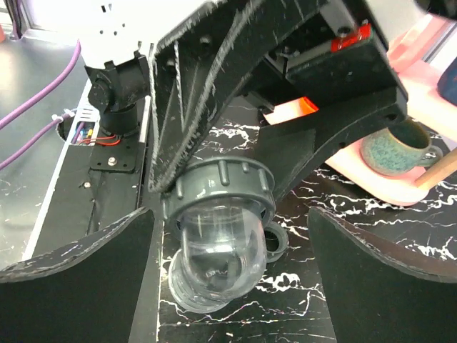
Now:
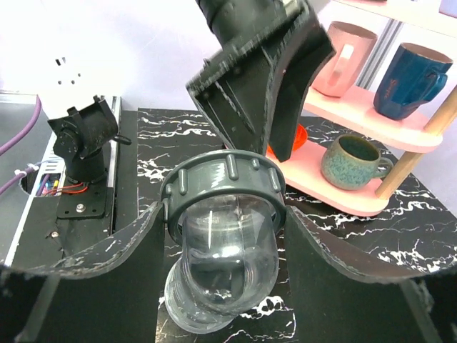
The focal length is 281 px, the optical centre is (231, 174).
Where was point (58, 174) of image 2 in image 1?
[93, 123]
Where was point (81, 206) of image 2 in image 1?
[113, 159]
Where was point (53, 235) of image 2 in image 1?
[85, 185]
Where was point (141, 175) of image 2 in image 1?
hidden
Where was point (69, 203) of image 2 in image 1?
[102, 155]
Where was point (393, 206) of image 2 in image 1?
[431, 198]
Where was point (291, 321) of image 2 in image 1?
[305, 300]
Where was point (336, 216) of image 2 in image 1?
[367, 201]
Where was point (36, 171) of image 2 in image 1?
[72, 117]
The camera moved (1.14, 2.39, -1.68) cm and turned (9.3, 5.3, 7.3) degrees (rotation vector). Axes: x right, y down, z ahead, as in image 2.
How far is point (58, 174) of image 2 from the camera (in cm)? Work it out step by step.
In image 1: (93, 123)
Lens distortion: small
Corrected for the turn = (93, 123) rotated by (-9.3, -5.3, -7.3) degrees = (58, 188)
Disparity in y = 188 − 174 = 14 px
Pixels from centre = 188 − 174 = 14 px
Depth = (focal length × move down − pixels from centre × move ahead) ÷ disparity = (281 × 2.39 − 14 × (-1.68)) ÷ 14 = (671.59 − (-23.52)) ÷ 14 = 695.11 ÷ 14 = 49.7 cm
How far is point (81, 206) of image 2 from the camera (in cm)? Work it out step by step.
In image 1: (113, 159)
Lens distortion: small
Corrected for the turn = (113, 159) rotated by (-9.3, -5.3, -7.3) degrees = (82, 223)
Disparity in y = 223 − 206 = 17 px
Pixels from centre = 223 − 174 = 49 px
Depth = (focal length × move down − pixels from centre × move ahead) ÷ disparity = (281 × 2.39 − 49 × (-1.68)) ÷ 17 = (671.59 − (-82.32)) ÷ 17 = 753.91 ÷ 17 = 44.3 cm
